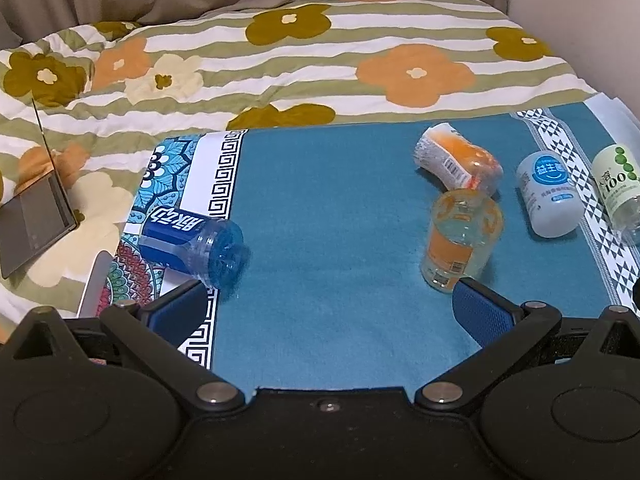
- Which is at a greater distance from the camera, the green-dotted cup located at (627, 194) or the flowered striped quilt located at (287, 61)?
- The flowered striped quilt is further.
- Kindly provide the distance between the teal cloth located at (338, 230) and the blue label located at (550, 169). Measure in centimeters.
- ~23.0 cm
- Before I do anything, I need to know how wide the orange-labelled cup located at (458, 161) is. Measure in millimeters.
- About 53 mm across.
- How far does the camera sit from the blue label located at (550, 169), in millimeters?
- Roughly 344 mm from the viewpoint.
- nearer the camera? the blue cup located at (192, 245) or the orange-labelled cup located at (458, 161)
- The blue cup is nearer.
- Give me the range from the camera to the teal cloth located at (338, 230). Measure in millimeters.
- Roughly 389 mm from the viewpoint.
